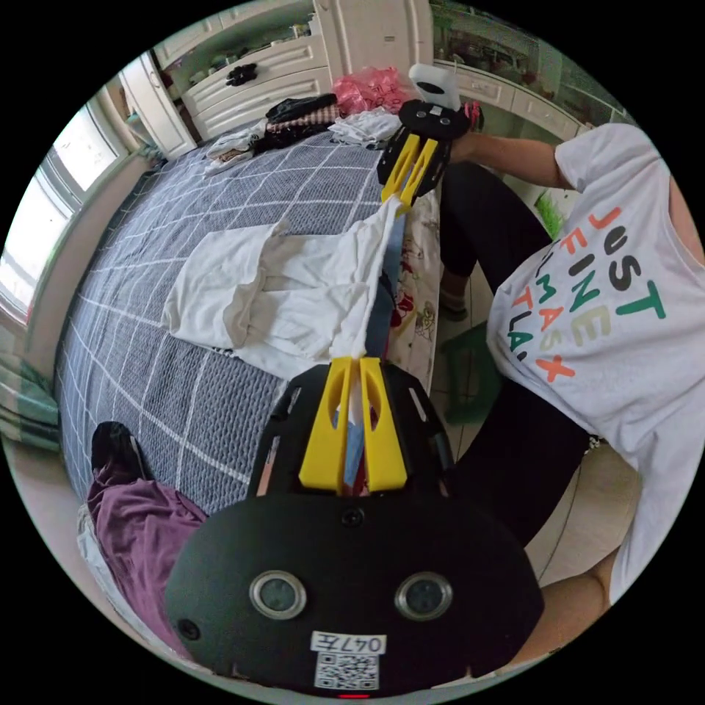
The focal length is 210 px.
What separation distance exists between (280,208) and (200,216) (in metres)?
0.325

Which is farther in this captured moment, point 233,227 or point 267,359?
point 233,227

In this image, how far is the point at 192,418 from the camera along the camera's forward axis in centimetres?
27.2

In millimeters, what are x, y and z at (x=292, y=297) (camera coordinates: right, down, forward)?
(-98, -92, 300)

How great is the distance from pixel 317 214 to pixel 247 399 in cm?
38.7

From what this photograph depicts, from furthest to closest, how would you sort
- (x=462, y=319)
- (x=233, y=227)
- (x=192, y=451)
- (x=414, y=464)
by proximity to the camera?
(x=462, y=319) > (x=233, y=227) > (x=192, y=451) > (x=414, y=464)

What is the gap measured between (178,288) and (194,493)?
0.396 metres

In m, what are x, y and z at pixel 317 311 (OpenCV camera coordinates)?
(-0.055, -0.066, 0.284)

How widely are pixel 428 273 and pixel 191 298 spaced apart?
44.8 cm

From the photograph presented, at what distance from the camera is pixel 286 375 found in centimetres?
26.5

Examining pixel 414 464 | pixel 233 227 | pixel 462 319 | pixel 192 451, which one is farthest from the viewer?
pixel 462 319

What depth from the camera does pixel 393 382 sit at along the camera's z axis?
101 mm

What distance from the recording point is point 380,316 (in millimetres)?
271

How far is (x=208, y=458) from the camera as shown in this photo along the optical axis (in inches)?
9.77

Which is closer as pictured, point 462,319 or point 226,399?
point 226,399

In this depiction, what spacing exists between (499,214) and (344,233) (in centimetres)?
31.6

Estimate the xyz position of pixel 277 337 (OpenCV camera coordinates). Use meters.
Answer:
(-0.114, -0.029, 0.282)

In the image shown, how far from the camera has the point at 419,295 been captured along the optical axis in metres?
0.312

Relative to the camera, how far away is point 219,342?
291 mm

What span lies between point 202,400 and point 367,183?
57.8 cm

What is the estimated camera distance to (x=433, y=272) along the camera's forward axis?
0.329 m

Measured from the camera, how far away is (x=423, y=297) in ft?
1.030

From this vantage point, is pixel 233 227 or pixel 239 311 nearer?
pixel 239 311
